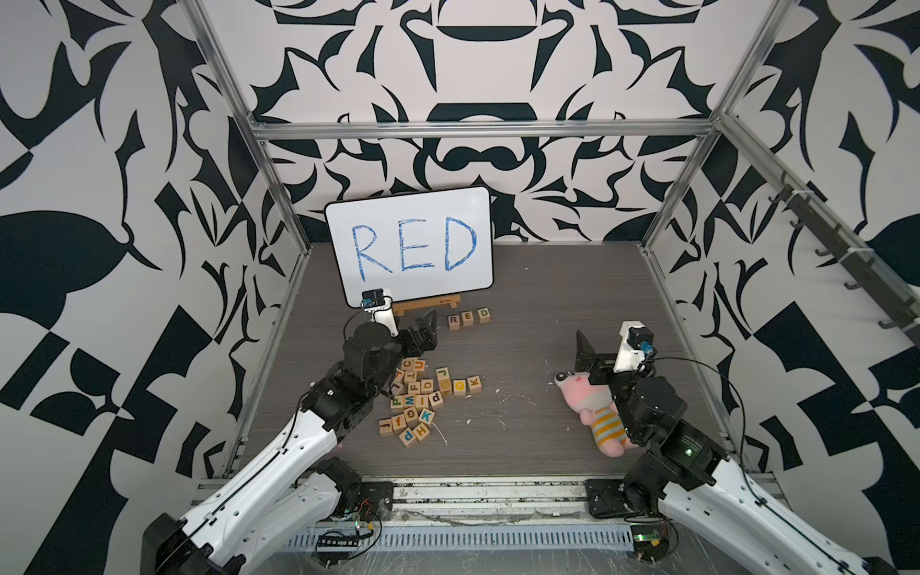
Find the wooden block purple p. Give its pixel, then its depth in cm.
(436, 400), 86.6 cm
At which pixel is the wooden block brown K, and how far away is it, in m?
(475, 384), 0.891 m
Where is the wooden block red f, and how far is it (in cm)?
(398, 422), 83.1 cm
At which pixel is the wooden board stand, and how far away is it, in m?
(453, 301), 1.037 m
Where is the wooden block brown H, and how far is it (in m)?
(420, 431), 0.819 m
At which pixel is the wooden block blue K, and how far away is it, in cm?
(426, 416), 84.2 cm
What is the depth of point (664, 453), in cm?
54.5
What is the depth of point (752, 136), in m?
0.83
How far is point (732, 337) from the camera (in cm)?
90.3
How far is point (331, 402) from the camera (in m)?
0.54
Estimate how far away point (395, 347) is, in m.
0.55
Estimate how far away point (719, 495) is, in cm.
51.0
